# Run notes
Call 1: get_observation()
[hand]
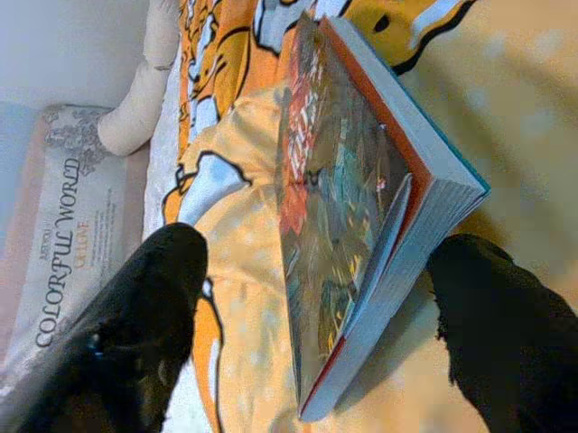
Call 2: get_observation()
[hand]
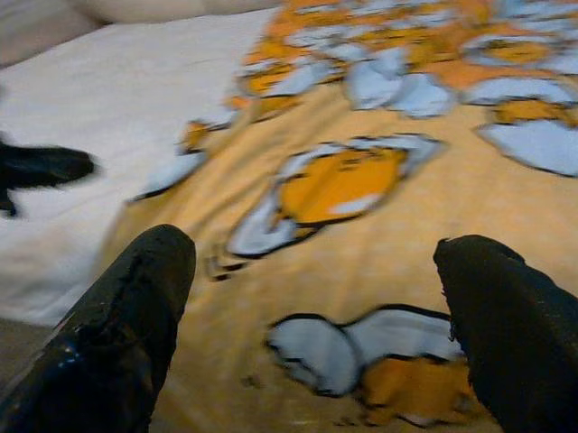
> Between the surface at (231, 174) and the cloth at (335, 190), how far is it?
12.3 cm.
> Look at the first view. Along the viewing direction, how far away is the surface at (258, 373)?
25.8 cm.
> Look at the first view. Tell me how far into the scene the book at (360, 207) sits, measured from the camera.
11.2 cm.
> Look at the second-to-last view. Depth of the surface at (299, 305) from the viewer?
17.6 cm.
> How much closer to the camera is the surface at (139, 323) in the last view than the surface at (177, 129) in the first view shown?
82.2 cm.
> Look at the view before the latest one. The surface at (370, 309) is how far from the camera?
11.1 cm.
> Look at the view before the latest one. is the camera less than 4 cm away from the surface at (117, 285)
No.
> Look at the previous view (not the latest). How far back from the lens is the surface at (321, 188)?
15.5 cm.
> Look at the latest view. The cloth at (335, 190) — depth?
38.5 cm.
